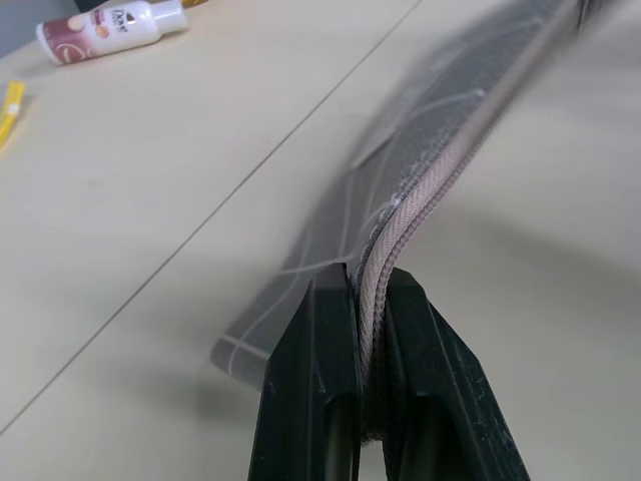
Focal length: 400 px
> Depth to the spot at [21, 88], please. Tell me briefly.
About 0.363 meters from the camera.
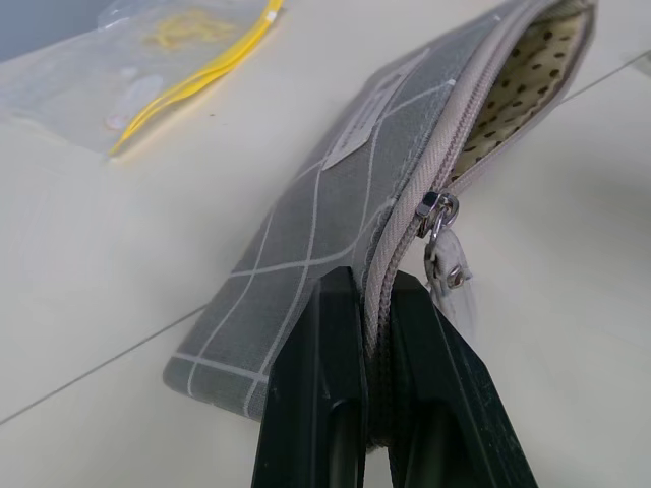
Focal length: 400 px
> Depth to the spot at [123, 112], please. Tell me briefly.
About 0.298 meters from the camera.
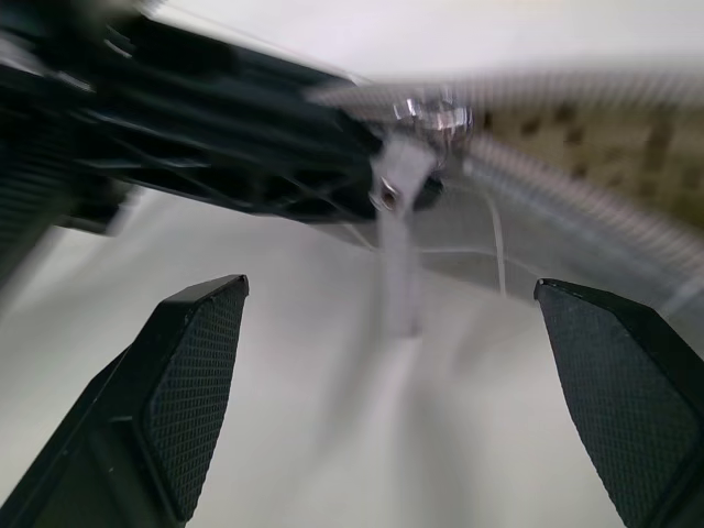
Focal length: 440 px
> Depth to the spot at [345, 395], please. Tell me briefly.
About 0.156 meters from the camera.
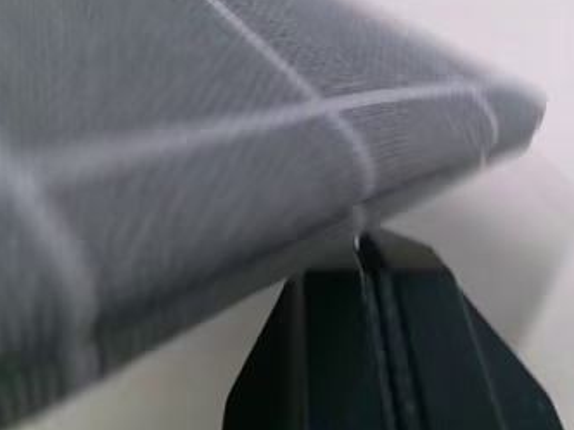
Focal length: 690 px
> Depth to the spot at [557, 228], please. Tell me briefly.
About 0.163 meters from the camera.
